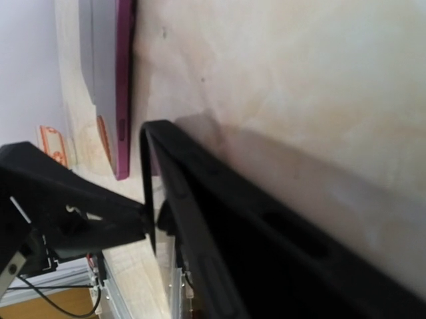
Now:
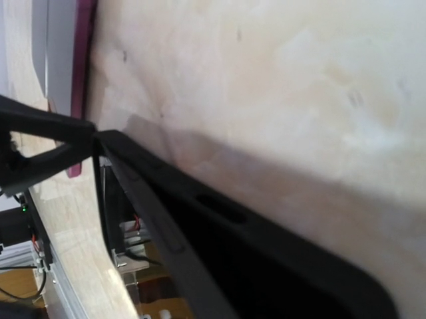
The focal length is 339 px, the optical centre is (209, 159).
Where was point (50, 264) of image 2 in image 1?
[104, 281]
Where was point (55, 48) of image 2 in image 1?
[99, 46]
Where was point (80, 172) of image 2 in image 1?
[128, 174]
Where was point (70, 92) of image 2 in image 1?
[114, 84]
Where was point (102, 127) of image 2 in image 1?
[145, 117]
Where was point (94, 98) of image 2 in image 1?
[137, 88]
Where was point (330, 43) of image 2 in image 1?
out of view
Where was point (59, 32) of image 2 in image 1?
[102, 28]
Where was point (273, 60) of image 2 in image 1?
out of view
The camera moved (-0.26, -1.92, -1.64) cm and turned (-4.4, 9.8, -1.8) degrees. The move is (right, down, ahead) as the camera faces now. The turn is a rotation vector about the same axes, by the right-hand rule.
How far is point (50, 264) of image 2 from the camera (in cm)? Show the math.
Same point in image 1: (104, 281)
Lens distortion: too large to triangulate
Estimated depth ≈ 51.7 cm
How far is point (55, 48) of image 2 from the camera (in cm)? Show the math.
Same point in image 1: (99, 46)
Lens distortion: too large to triangulate
Estimated depth ≈ 20.2 cm
